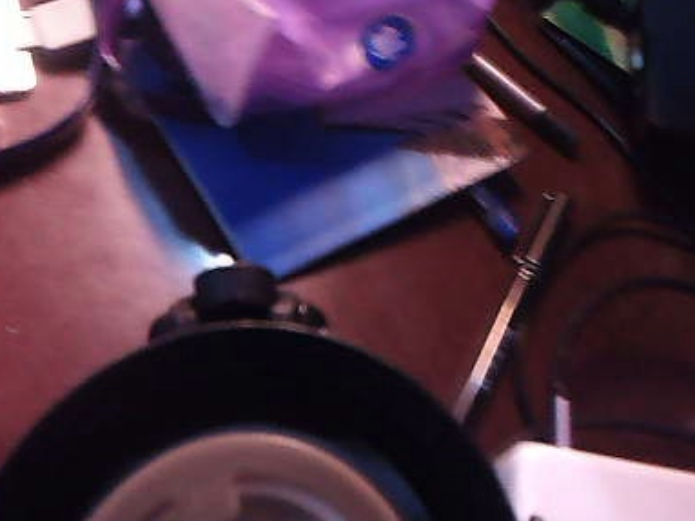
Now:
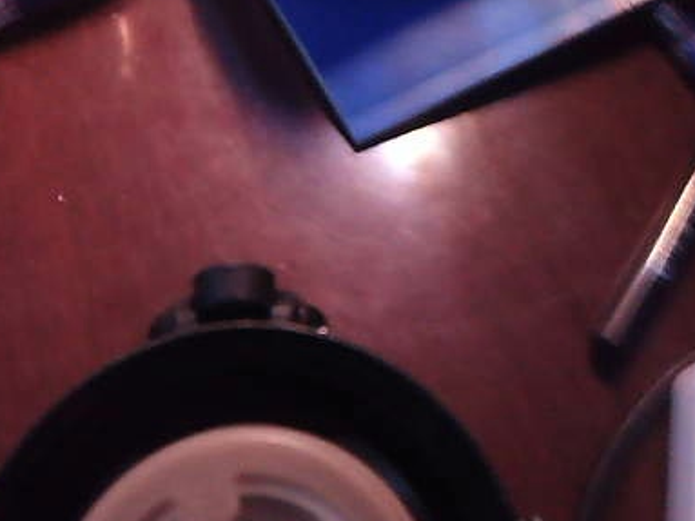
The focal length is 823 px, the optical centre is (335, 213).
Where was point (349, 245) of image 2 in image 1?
hidden
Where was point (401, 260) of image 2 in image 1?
hidden
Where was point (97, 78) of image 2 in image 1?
[40, 228]
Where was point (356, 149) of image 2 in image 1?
hidden
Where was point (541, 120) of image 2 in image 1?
[394, 270]
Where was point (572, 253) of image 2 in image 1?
[421, 373]
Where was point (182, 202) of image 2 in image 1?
[117, 333]
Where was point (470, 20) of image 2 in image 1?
[342, 193]
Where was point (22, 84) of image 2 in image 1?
out of view
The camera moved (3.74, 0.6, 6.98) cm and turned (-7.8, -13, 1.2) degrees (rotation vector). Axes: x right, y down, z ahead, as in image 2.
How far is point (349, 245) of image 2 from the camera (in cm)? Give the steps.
In image 1: hidden, so can't triangulate
Depth ~ 24.3 cm
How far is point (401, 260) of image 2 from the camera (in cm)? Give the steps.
In image 1: hidden, so can't triangulate
Depth ~ 24.1 cm
